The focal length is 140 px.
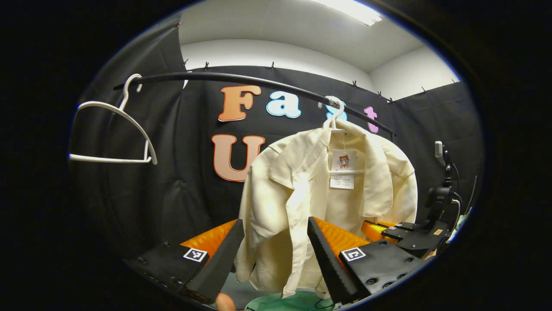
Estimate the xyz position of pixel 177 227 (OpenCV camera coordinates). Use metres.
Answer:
(-0.552, 0.451, 0.533)

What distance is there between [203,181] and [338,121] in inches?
30.55

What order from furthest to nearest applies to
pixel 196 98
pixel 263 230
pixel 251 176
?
pixel 196 98, pixel 251 176, pixel 263 230

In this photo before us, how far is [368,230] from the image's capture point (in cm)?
16.6

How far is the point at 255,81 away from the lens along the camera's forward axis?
20.1cm

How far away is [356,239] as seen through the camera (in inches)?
3.09

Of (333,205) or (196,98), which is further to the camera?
(196,98)

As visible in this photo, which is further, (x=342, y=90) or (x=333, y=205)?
(x=342, y=90)

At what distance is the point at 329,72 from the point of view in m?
1.32

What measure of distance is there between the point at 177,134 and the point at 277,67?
0.91m

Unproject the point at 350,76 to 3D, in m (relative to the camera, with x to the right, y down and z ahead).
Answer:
(1.081, -1.317, 1.441)

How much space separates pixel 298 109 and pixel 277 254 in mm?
818

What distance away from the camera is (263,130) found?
0.73m

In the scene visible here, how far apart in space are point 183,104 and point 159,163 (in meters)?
0.46

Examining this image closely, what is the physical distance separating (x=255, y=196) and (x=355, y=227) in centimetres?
22.5

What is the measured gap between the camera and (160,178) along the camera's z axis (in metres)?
0.52

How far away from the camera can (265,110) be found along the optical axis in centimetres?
76.1

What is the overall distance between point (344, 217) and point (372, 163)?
135 mm

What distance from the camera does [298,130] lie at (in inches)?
30.00

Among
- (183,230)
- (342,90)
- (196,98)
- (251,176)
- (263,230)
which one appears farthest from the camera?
(342,90)

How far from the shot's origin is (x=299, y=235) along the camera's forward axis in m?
0.19

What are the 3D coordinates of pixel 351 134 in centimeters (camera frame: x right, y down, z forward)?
(15.3, -5.3, 24.2)
